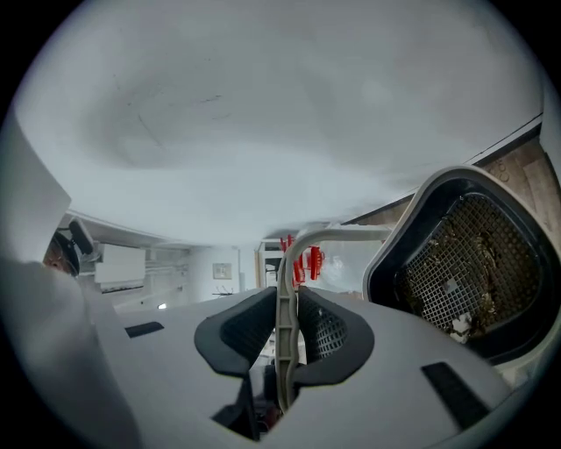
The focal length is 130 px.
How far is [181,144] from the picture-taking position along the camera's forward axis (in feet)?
0.652

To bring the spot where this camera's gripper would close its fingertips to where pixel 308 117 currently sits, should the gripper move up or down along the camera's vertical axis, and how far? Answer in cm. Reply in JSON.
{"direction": "up", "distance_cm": 20.8}

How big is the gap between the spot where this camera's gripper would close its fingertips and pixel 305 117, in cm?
21.9

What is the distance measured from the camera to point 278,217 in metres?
0.712

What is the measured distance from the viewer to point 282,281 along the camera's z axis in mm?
108

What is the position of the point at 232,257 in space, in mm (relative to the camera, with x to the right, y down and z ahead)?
(-1439, 949, 3392)

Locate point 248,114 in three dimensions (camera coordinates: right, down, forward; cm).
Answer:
(-5.5, -15.8, 15.9)

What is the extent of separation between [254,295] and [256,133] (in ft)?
0.769

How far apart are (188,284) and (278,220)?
13.164 ft

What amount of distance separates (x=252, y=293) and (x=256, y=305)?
1.5 cm

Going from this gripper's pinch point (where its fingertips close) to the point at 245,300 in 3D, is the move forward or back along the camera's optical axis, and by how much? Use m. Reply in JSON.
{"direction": "back", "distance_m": 0.024}

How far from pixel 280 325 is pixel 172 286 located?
13.830ft

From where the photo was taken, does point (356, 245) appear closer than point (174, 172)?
No

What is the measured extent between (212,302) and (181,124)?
0.856 ft

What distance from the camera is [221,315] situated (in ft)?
0.201

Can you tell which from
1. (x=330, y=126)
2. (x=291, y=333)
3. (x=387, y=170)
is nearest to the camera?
(x=291, y=333)

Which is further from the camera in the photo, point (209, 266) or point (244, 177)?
point (209, 266)

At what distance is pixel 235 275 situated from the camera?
330.6 centimetres

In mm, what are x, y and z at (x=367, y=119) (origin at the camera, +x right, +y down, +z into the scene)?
(123, -154, 150)

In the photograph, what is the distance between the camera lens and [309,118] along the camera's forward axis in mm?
167

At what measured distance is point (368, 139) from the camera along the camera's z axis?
0.623ft

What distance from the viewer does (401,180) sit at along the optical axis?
295 millimetres

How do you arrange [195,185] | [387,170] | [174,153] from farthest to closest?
[195,185] > [387,170] > [174,153]

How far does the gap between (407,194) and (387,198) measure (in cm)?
8.1

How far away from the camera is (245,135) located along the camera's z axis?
0.201 meters

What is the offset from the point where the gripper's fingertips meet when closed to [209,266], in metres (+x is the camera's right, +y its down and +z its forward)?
(-2.087, 1.155, 3.167)

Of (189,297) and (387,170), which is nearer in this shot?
(387,170)
